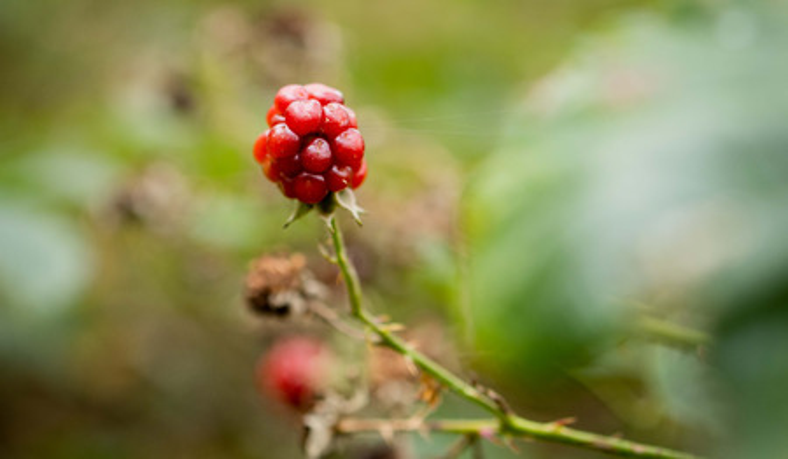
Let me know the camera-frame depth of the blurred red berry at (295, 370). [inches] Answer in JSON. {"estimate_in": 9.0}
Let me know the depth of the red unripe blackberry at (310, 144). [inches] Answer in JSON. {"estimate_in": 6.3}
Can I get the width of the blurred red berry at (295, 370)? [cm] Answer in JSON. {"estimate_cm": 1.2}
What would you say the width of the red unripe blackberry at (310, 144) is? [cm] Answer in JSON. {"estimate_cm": 1.4}
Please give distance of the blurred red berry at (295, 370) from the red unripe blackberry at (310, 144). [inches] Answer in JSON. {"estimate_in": 3.0}
